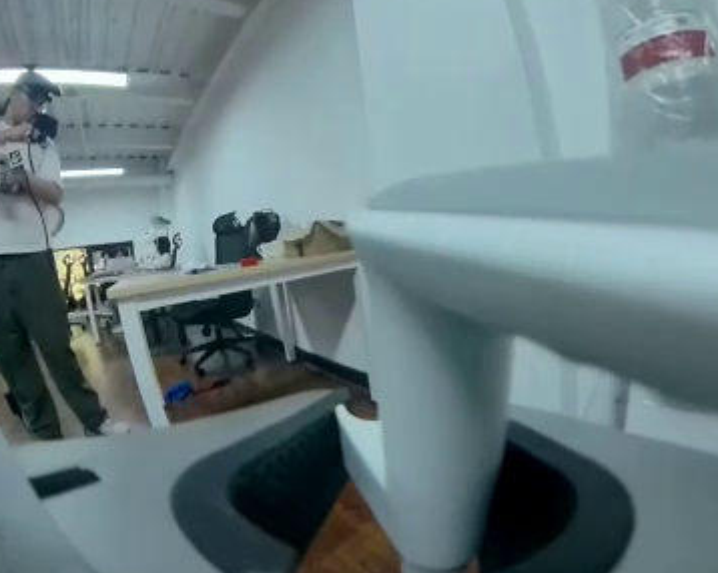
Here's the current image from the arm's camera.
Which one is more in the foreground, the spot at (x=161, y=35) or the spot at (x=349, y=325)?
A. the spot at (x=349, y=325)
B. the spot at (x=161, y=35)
A. the spot at (x=349, y=325)
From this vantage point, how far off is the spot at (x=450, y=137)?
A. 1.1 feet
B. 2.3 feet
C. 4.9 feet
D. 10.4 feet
B. 2.3 feet
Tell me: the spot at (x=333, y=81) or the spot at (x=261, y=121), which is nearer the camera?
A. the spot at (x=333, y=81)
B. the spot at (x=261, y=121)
A. the spot at (x=333, y=81)
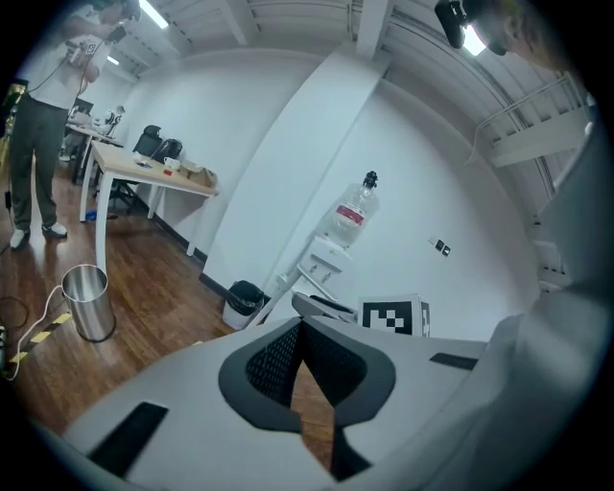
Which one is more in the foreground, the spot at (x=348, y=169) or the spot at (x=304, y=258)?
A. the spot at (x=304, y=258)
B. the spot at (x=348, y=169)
A. the spot at (x=304, y=258)
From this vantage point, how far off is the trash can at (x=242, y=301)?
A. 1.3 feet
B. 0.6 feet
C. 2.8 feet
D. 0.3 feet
C. 2.8 feet
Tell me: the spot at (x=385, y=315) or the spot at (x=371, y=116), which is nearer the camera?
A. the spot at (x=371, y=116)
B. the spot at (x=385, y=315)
B. the spot at (x=385, y=315)
